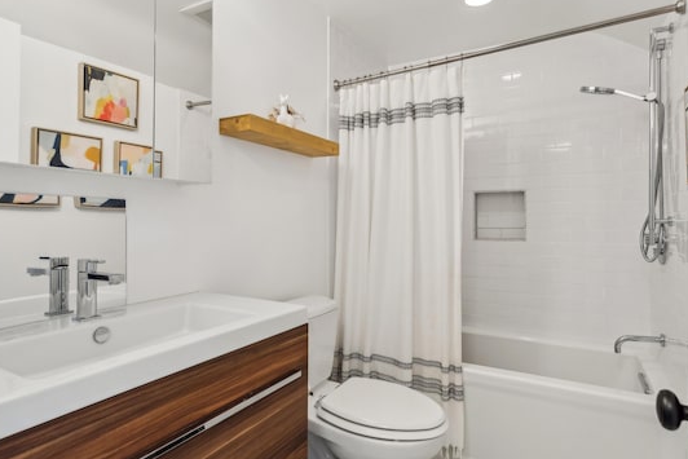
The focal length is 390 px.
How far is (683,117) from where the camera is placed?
1433mm

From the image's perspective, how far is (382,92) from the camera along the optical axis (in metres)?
2.11

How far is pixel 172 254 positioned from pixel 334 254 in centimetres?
105

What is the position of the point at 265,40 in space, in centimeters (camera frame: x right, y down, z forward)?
(-37, -91, 185)

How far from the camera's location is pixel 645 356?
2.09 m

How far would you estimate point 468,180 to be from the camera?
108 inches

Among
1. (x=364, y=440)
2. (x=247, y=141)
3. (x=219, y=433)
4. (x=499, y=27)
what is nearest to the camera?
(x=219, y=433)

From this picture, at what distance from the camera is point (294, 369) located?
1.28 metres

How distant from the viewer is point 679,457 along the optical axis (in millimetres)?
1507

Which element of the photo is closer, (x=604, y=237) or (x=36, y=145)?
(x=36, y=145)

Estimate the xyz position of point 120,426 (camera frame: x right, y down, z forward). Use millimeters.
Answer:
(-443, 391, 801)

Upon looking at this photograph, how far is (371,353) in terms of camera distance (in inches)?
83.4

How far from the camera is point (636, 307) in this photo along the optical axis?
7.41ft

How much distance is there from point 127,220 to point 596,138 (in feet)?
8.35

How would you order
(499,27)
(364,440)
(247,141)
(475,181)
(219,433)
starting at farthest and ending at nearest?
1. (475,181)
2. (499,27)
3. (247,141)
4. (364,440)
5. (219,433)

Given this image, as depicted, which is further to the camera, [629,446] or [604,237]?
[604,237]

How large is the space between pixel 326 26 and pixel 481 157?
1342 mm

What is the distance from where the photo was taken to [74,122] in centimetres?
116

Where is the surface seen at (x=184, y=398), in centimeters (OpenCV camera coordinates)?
(-37, 39, 92)

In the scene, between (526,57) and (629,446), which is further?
(526,57)

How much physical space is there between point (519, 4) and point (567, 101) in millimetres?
751

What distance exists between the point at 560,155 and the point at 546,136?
0.16 meters

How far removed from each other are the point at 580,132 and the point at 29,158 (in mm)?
2699
